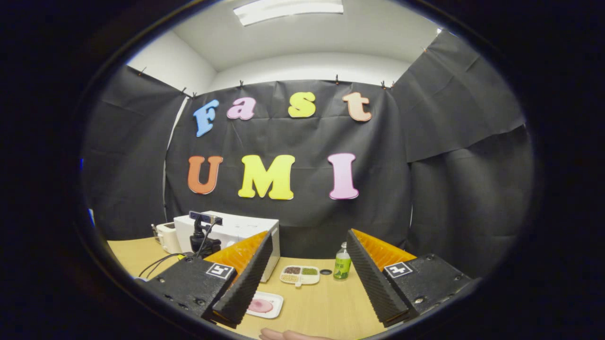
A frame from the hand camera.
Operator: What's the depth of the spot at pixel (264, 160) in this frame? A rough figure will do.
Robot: About 88 centimetres
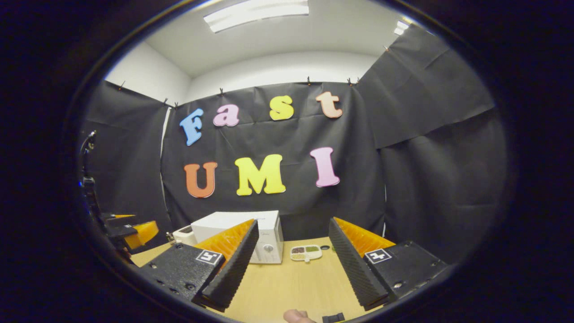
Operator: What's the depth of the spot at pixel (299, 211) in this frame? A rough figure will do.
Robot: About 90 centimetres
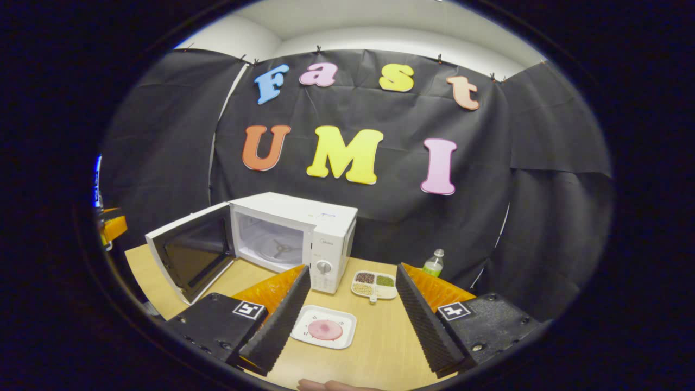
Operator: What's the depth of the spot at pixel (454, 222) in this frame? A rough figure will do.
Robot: About 70 centimetres
